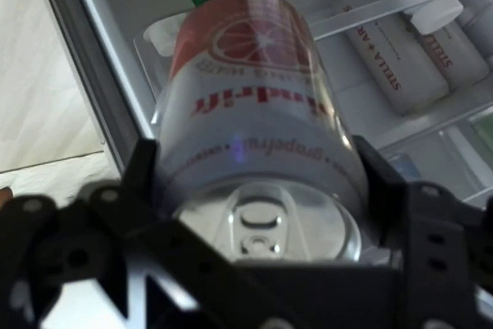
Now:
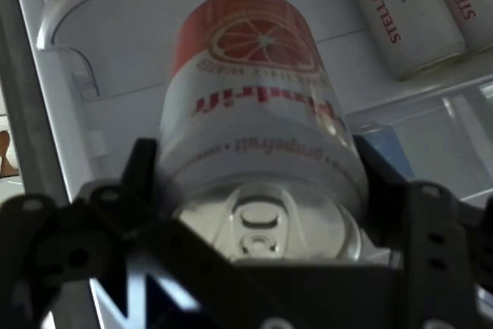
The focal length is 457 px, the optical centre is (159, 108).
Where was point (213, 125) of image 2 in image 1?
moved
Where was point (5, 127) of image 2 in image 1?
[8, 183]
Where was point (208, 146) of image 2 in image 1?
moved
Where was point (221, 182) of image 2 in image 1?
moved
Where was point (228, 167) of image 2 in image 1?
moved
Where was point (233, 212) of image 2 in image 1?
moved
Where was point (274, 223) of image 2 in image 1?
moved
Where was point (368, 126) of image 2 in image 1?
[388, 155]
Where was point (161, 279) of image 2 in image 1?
on the gripper
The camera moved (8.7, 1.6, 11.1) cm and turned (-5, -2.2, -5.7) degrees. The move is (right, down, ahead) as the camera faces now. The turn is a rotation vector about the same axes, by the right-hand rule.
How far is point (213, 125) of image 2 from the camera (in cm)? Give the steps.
In image 1: it moved, so can't triangulate
Depth by eye ~ 13.9 cm
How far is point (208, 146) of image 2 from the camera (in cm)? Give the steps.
In image 1: it moved, so can't triangulate
Depth by eye ~ 13.5 cm
